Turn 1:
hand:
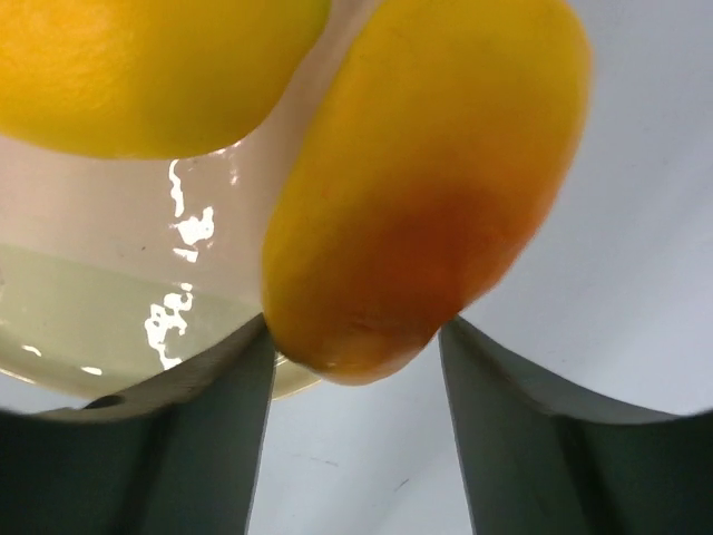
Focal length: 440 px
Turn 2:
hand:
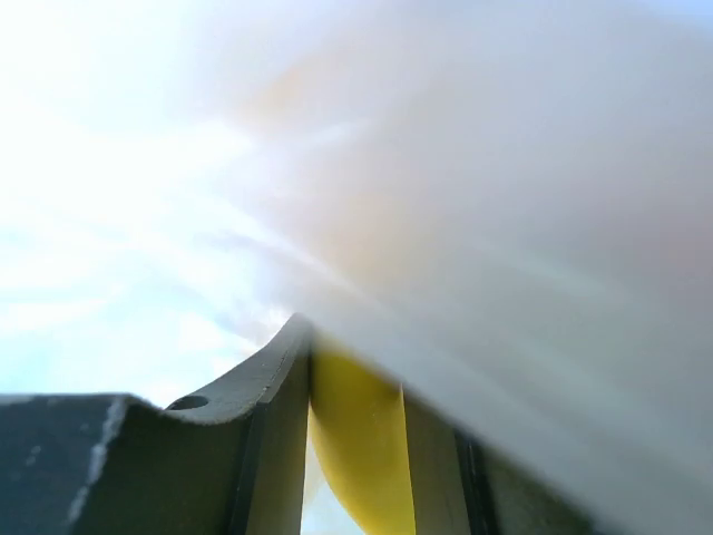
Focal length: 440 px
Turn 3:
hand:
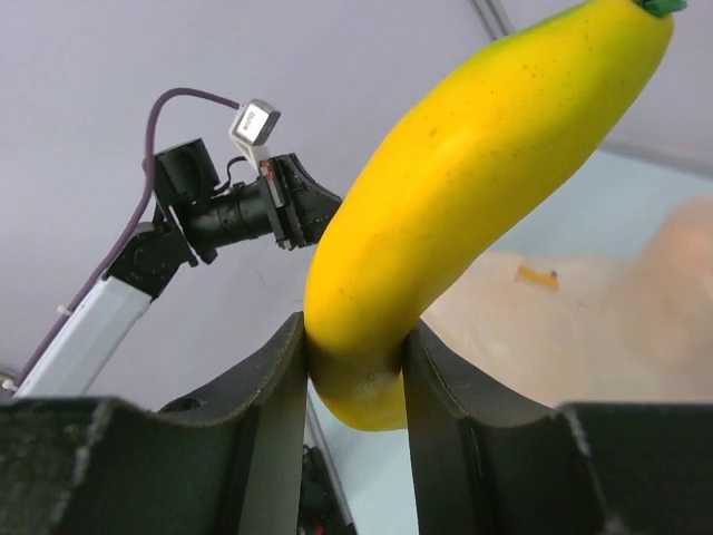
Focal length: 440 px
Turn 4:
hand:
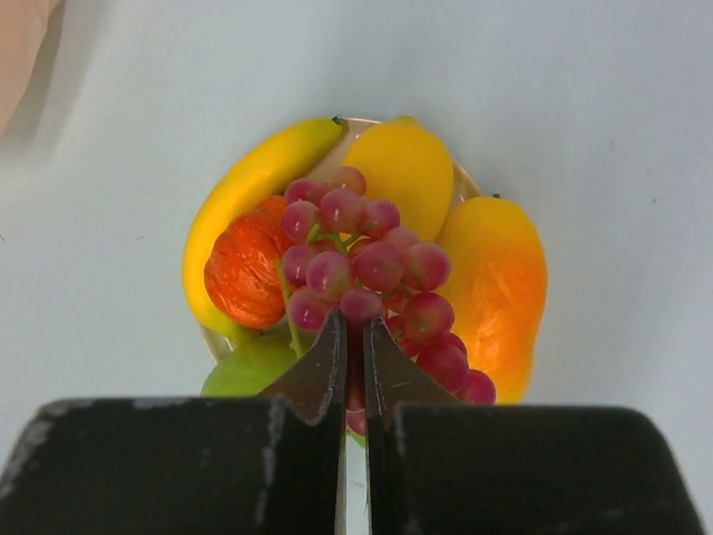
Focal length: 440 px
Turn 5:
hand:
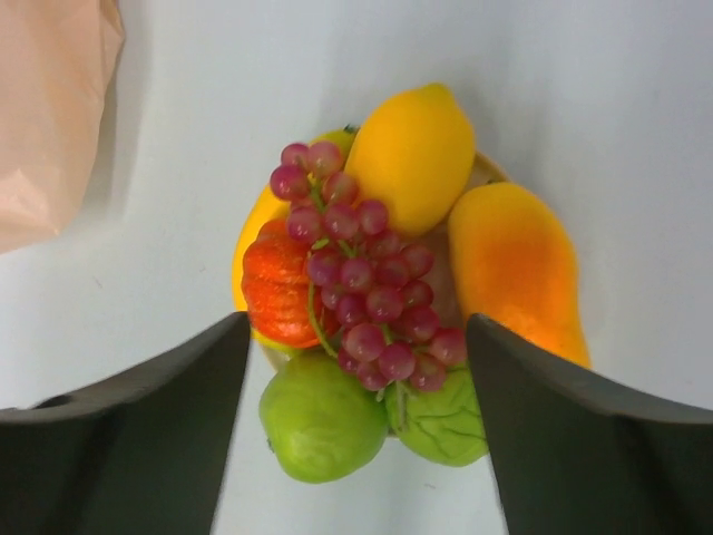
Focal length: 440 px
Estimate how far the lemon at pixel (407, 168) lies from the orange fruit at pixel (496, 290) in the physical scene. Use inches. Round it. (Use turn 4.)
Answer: Just about 3 inches.
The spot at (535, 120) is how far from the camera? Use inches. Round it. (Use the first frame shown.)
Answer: Its depth is about 4 inches.
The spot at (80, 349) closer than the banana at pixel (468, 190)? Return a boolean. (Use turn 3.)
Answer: False
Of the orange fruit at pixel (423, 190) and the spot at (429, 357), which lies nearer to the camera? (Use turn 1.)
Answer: The orange fruit at pixel (423, 190) sits closer.
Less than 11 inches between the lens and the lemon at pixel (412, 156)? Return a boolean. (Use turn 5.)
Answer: True
